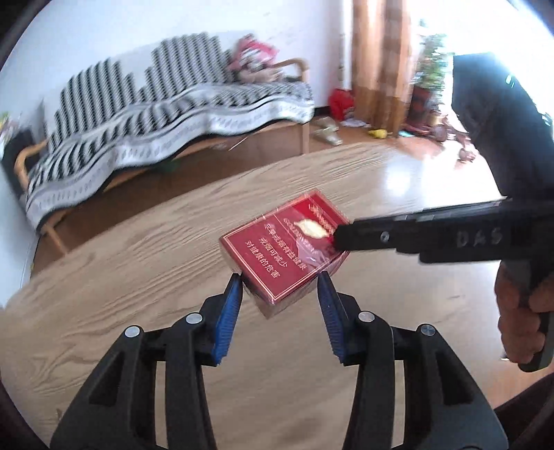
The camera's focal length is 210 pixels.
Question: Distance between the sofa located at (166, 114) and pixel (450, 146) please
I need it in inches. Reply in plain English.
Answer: Taking depth into account, the sofa located at (166, 114) and pixel (450, 146) are 113.9 in apart.

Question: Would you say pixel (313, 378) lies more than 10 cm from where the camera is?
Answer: Yes

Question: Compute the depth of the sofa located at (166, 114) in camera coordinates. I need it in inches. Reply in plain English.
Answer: The distance between the lens and the sofa located at (166, 114) is 29.1 in.

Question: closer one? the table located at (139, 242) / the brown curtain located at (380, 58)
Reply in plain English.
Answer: Out of the table located at (139, 242) and the brown curtain located at (380, 58), closest to the camera is the table.

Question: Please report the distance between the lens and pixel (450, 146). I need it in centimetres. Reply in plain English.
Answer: The distance from the camera to pixel (450, 146) is 185.0 cm.

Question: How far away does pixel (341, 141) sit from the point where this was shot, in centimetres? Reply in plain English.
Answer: Pixel (341, 141) sits 157.9 cm from the camera.

